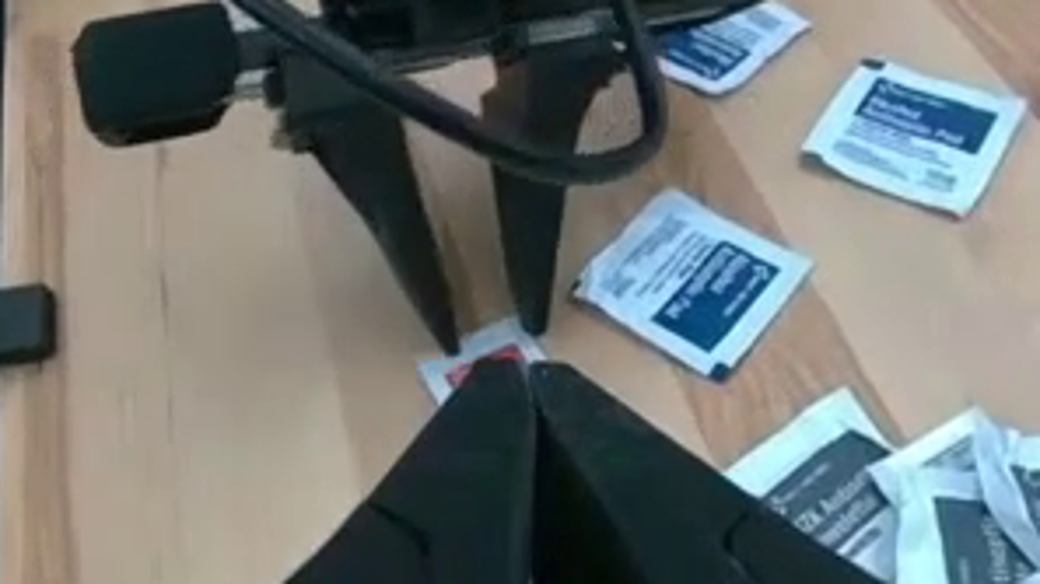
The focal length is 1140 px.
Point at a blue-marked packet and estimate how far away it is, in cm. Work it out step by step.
Pixel: (691, 278)
Edges: (623, 235), (765, 324)
Size in the image = √((765 - 623)² + (324 - 235)²) = 168 px
Actual size ≈ 4.8 cm
Distance = focal length × actual size / size in the image = 1140 × 4.8 / 168 = 32.6 cm
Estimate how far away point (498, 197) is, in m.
0.319
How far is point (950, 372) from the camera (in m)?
0.288
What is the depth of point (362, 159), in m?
0.303
